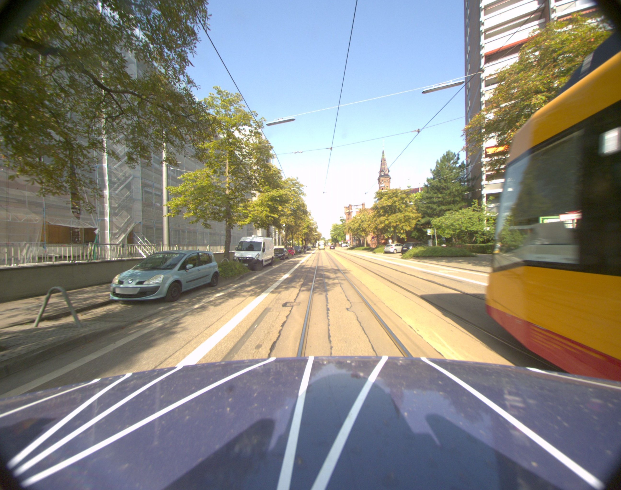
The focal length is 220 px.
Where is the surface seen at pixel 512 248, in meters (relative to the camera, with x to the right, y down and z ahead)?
(16.62, 0.10, 18.08)

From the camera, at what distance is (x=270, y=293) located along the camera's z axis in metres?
7.75

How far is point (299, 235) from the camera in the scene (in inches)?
2050

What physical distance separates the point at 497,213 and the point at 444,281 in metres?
23.8

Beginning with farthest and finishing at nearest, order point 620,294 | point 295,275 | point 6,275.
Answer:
point 295,275, point 6,275, point 620,294

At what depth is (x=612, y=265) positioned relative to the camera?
6.97ft

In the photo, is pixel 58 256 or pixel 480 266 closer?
pixel 480 266

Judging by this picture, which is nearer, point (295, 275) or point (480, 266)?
point (295, 275)

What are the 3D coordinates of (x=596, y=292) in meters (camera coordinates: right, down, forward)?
(2.61, 0.42, 2.00)

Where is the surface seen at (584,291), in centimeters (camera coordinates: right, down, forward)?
(265, 43, 212)

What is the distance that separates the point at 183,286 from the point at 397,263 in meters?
14.7

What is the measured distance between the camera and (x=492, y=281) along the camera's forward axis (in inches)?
349

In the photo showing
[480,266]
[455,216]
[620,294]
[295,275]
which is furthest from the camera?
[455,216]

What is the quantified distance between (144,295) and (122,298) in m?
0.56

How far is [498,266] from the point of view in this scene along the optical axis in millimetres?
12584

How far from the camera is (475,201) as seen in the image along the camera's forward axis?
25346 mm

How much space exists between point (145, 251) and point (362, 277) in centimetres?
1150

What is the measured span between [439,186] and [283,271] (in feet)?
93.1

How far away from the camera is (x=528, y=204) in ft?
69.9

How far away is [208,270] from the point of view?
885 centimetres

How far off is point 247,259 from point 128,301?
856 centimetres

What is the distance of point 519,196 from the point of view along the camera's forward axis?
25917mm

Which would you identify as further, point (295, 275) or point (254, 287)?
point (295, 275)
